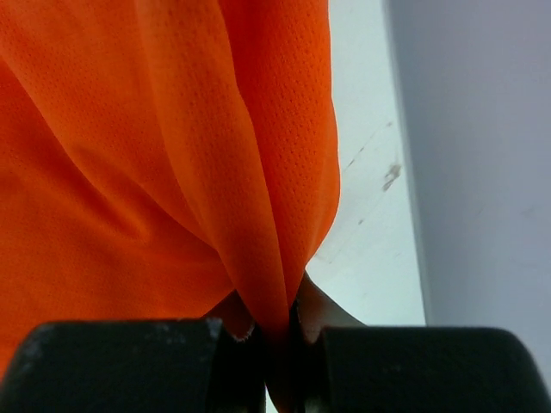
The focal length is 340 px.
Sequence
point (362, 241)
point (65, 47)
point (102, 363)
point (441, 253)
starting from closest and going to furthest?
point (102, 363), point (65, 47), point (362, 241), point (441, 253)

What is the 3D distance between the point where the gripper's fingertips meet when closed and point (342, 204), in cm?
10.7

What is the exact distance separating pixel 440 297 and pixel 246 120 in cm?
34.5

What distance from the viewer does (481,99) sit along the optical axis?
0.219 m

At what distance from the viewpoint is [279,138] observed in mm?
91

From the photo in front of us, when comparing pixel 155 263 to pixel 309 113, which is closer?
pixel 309 113

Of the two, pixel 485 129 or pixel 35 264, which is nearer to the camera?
pixel 35 264

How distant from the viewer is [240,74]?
9.1 cm

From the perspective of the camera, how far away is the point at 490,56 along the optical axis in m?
0.201

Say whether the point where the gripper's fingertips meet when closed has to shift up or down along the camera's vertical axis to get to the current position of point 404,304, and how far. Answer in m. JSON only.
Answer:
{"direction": "down", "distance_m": 0.070}

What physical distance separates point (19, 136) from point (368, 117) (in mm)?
193

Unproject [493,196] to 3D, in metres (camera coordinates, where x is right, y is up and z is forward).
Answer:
(0.157, 0.011, 0.249)

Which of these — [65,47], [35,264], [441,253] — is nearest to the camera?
[65,47]

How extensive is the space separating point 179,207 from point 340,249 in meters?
0.153

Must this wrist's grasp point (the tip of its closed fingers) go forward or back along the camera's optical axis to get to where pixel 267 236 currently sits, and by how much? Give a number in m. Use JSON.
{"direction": "back", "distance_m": 0.059}

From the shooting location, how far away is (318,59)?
3.64 inches

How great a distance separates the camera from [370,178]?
0.820 ft

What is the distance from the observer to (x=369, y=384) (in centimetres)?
3.0

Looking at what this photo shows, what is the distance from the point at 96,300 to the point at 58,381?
0.442ft

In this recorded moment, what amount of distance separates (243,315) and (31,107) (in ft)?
0.379

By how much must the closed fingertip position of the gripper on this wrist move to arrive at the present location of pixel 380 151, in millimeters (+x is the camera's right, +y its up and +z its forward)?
(73, 62, 97)

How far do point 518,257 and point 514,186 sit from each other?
64mm

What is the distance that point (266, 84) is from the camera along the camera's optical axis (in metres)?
0.090

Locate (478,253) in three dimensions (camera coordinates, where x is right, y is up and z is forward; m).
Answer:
(0.170, -0.036, 0.291)

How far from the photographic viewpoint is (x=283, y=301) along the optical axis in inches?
3.61

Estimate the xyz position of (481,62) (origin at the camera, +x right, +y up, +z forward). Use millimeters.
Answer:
(123, 92, 207)

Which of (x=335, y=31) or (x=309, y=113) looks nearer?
(x=309, y=113)
